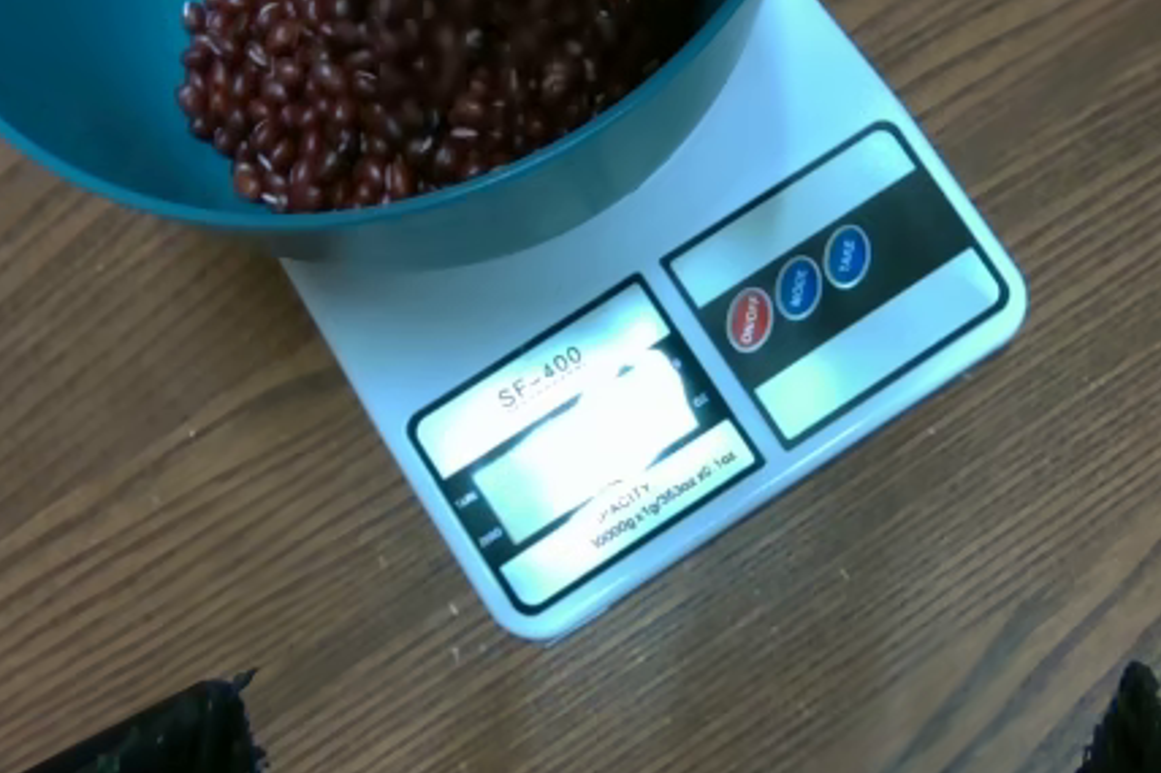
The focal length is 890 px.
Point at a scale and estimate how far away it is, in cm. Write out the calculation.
Location: (614, 381)
Edges: (398, 465), (923, 137)
Apparent size = √((923 − 398)² + (465 − 137)²) = 619 px
Actual size ≈ 15.2 cm
Distance = focal length × actual size ÷ apparent size = 890 × 15.2 ÷ 619 = 21.9 cm
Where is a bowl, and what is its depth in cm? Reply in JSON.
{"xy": [42, 12], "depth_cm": 17.4}
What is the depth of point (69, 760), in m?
0.073
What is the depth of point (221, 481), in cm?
23.2
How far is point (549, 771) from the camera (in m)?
0.212
